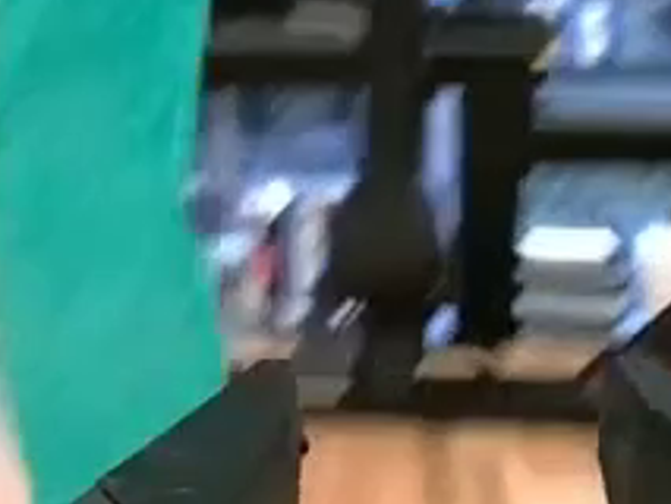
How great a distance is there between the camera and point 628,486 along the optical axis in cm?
9.5

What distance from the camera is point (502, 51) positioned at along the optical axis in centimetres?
100.7

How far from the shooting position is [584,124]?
102.6cm

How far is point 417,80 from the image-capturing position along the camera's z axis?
0.678 m

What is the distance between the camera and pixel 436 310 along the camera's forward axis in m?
0.721

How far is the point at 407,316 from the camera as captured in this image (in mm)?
733

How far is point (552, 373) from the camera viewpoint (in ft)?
2.694

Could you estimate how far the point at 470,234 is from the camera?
41.91 inches
